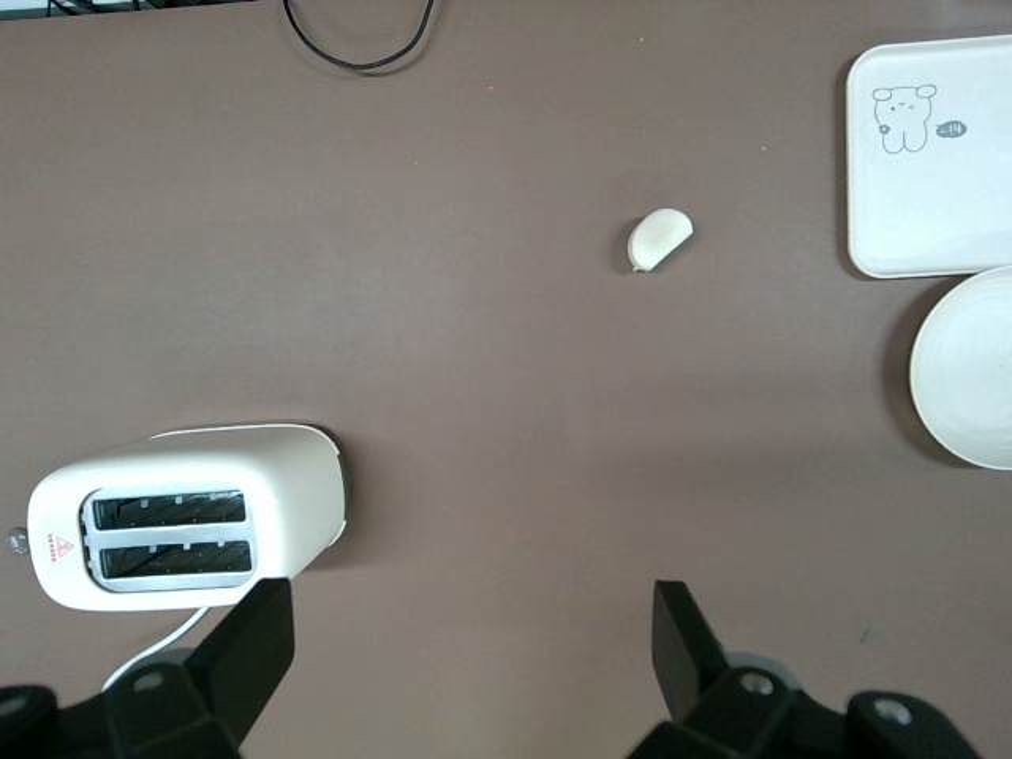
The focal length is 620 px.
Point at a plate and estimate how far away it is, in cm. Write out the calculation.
Position in the image: (960, 362)
Opposite edges: (961, 283), (961, 457)
Size in pixels = 457 - 283 = 174 px
True size ~ 17.2 cm
Depth = focal length * true size / size in pixels = 620 * 17.2 / 174 = 61.3 cm
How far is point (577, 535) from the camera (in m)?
0.640
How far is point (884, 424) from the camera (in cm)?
61.8
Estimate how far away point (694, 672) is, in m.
0.116
